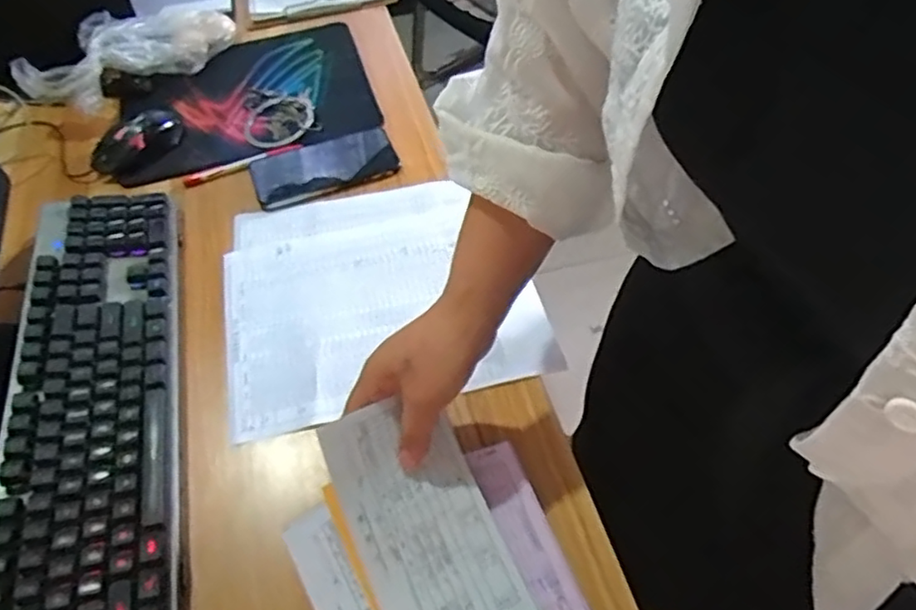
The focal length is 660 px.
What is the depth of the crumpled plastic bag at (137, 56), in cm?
85.3
